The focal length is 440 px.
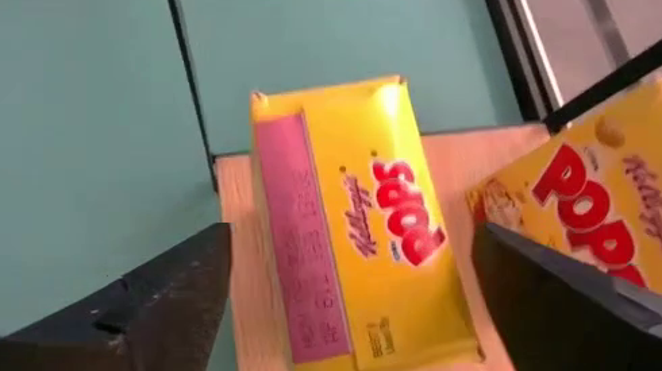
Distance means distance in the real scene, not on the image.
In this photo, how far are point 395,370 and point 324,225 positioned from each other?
3.3 centimetres

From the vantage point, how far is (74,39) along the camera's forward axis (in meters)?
0.273

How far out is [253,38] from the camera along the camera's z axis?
297 mm

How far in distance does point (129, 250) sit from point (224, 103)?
10.6 cm

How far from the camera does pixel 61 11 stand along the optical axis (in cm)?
27.6

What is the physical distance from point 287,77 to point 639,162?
209 mm

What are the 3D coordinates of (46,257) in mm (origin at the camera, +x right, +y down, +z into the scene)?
(-155, 39, 236)

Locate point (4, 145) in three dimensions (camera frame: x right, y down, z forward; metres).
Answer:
(-0.188, -0.023, 0.248)

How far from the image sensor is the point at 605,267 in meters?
0.160

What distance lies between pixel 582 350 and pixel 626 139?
10.0 cm

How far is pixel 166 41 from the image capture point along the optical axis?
28.5cm

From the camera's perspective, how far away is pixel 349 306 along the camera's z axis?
94 mm

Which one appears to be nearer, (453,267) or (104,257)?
(453,267)

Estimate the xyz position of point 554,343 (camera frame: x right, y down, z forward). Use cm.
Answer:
(3.9, 2.8, 7.9)

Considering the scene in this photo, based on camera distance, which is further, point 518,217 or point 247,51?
point 247,51

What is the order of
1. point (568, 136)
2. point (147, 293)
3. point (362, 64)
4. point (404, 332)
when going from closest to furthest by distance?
point (147, 293)
point (404, 332)
point (568, 136)
point (362, 64)

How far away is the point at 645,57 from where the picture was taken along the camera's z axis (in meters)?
0.198

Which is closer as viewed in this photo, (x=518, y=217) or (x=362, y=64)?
(x=518, y=217)

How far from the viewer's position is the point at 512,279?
0.296ft

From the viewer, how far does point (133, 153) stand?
26.1 cm

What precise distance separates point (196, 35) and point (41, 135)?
0.113 meters

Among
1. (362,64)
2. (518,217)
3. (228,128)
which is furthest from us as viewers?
(362,64)

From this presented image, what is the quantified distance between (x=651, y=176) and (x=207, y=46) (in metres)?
0.253
